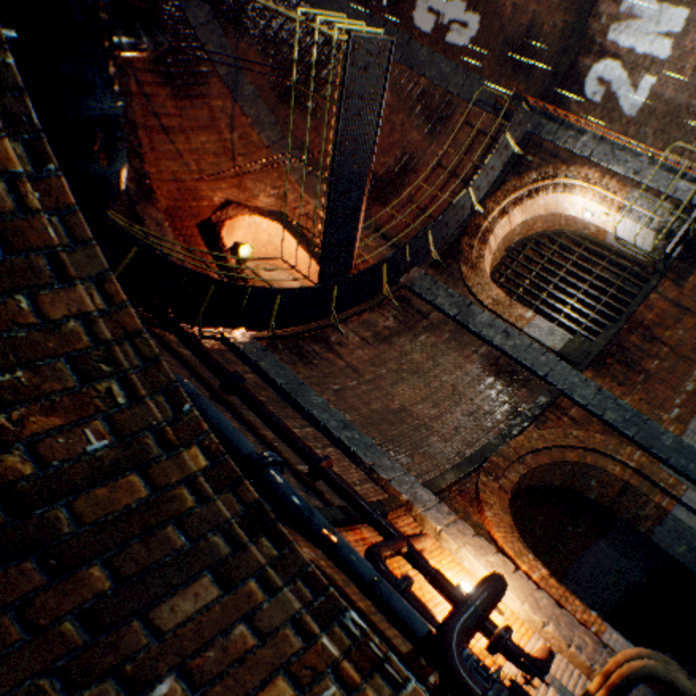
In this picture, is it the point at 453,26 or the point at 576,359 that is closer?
the point at 576,359

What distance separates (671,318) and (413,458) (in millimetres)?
7221

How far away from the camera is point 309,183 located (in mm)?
15075

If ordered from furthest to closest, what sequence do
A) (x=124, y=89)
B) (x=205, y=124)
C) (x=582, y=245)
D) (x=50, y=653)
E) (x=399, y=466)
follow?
(x=582, y=245)
(x=205, y=124)
(x=124, y=89)
(x=399, y=466)
(x=50, y=653)

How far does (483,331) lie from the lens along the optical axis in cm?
1224

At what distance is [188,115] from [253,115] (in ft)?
5.54

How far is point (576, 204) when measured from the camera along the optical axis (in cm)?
1345

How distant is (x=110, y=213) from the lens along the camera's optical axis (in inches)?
341

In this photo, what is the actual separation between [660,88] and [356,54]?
25.5 ft

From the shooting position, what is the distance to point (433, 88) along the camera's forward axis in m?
15.3

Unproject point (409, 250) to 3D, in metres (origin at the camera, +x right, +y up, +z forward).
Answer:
(1.64, 2.44, 13.30)

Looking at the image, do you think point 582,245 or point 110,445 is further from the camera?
point 582,245

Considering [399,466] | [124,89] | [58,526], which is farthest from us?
[124,89]

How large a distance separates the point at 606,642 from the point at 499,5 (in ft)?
49.9

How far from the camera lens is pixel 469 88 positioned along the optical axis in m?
14.8

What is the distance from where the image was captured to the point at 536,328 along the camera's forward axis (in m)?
12.1

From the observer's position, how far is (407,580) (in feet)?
15.3

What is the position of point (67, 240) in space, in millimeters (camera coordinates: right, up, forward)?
(-806, 299, 1644)

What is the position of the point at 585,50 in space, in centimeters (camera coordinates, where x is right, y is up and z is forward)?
(600, 736, 1305)

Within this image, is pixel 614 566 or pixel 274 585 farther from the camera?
pixel 614 566

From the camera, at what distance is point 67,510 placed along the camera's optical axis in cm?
127

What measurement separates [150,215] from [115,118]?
825 cm

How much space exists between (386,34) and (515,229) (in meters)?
6.45
